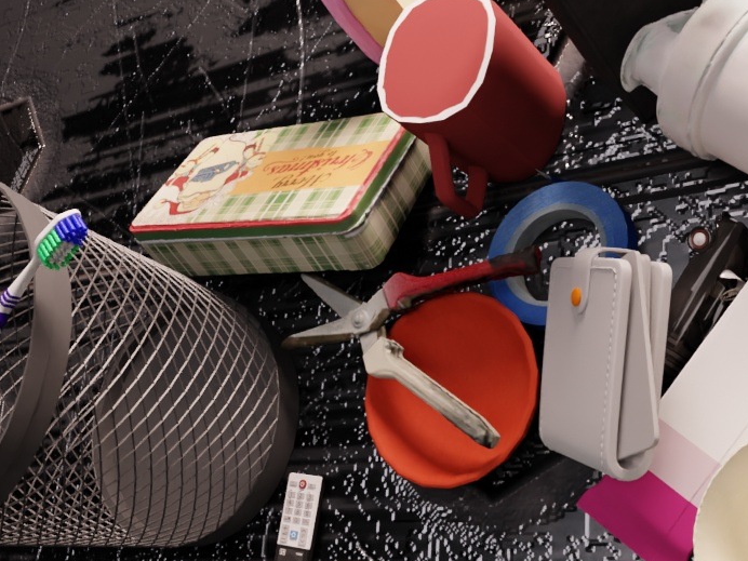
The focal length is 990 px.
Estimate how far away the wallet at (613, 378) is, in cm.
52.4
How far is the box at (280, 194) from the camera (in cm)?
69.2
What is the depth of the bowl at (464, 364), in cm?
61.5
